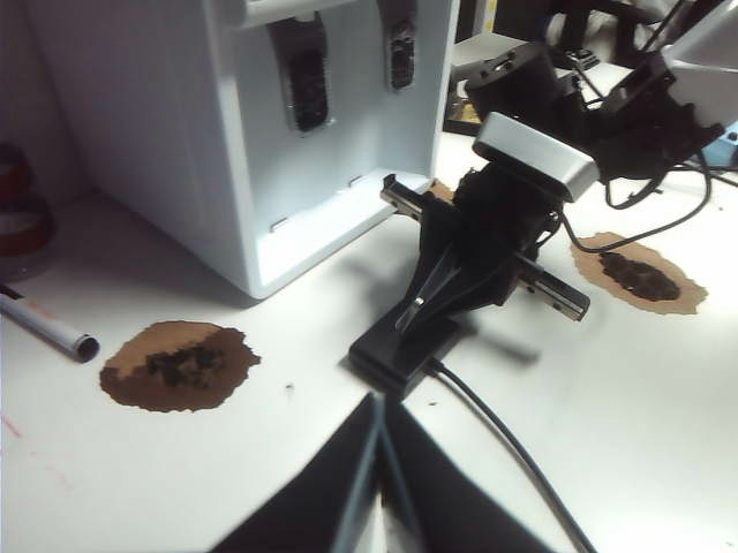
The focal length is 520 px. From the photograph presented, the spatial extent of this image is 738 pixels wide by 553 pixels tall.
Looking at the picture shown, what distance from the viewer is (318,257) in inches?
17.86

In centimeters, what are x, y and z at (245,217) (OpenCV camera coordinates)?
(-9.6, -4.4, 37.5)

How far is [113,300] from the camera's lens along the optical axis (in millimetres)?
438

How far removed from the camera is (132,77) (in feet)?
1.186

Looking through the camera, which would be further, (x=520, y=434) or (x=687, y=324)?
(x=687, y=324)

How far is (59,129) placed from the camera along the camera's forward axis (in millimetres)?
487

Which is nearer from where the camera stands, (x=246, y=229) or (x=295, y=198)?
(x=246, y=229)

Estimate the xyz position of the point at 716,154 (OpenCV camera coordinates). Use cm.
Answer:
(38.5, -14.1, 60.0)

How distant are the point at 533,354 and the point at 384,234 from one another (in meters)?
0.179

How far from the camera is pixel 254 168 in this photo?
1.333 feet

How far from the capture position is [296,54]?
33.9 cm

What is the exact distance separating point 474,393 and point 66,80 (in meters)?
0.412

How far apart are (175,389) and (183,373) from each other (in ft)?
0.046

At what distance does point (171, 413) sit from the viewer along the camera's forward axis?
1.179ft

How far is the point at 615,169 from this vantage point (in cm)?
37.6

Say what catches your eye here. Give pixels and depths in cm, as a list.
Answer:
- marker [46, 325]: 40.4 cm
- silver drive [390, 353]: 36.8 cm

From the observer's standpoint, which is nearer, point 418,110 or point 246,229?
point 246,229

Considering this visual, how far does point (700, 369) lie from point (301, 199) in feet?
1.140
